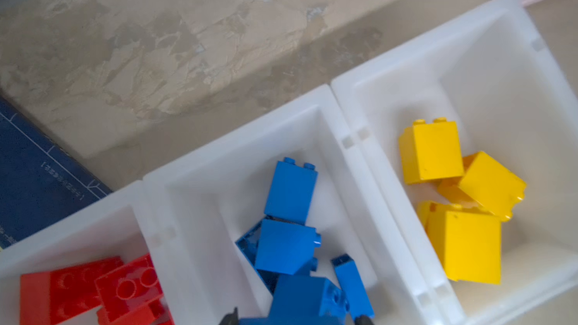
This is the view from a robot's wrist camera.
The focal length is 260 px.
Input: To be centred horizontally in the shot, must the blue book near x=14, y=184 move to the right or to the left?
Output: right
Input: To get to the blue brick near x=293, y=183 in this view, which way must the yellow lego near x=427, y=142 slide, left or right?
Output: left
Input: In the robot's view, is the blue brick near x=293, y=183 wider than 10 mm? True or false?
Output: true
